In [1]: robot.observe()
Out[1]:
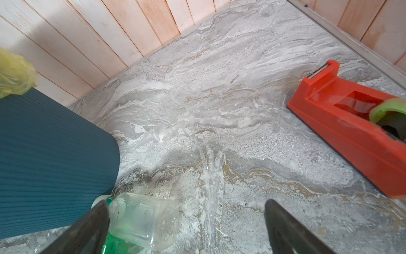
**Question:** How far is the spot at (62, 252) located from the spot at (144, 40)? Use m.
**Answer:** 0.507m

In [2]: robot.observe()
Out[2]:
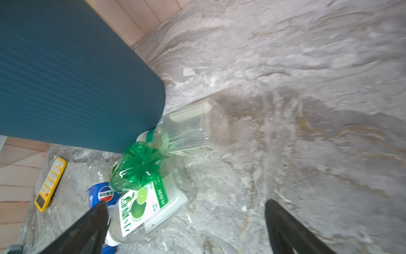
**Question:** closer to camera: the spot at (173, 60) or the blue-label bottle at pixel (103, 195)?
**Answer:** the blue-label bottle at pixel (103, 195)

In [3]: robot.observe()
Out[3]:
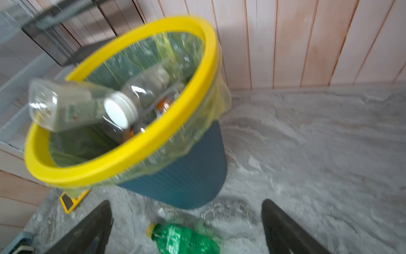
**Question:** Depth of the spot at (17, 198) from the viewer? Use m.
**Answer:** 0.502m

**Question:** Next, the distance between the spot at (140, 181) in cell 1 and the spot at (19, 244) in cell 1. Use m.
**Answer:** 0.353m

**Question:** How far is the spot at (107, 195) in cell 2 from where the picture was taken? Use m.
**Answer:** 0.277m

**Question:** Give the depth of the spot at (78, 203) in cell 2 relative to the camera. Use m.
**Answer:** 0.366m

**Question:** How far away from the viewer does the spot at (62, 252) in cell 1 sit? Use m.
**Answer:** 0.057m

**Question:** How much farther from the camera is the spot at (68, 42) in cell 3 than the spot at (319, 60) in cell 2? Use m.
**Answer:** 0.269m

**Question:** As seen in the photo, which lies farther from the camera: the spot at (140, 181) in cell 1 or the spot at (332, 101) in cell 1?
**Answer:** the spot at (140, 181) in cell 1

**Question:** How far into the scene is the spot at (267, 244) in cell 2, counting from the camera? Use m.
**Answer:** 0.182m

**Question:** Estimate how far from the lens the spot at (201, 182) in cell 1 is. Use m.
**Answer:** 0.273m

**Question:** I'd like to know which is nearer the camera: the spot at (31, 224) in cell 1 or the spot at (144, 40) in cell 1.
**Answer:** the spot at (31, 224) in cell 1

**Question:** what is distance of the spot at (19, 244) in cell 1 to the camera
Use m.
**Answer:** 0.340m

